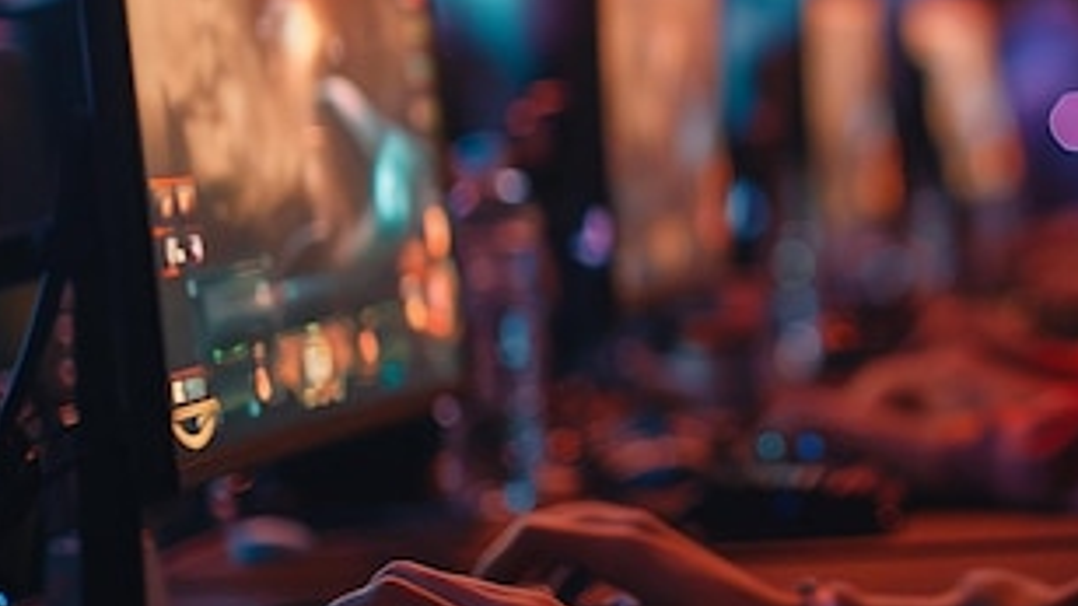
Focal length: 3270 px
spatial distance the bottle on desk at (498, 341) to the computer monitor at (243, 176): 0.63 m.
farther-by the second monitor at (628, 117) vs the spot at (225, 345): 0.72 m.
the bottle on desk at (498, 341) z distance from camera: 2.23 m.
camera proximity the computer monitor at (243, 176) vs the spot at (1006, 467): The computer monitor at (243, 176).
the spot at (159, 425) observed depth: 1.51 m.
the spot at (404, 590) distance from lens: 1.36 m.
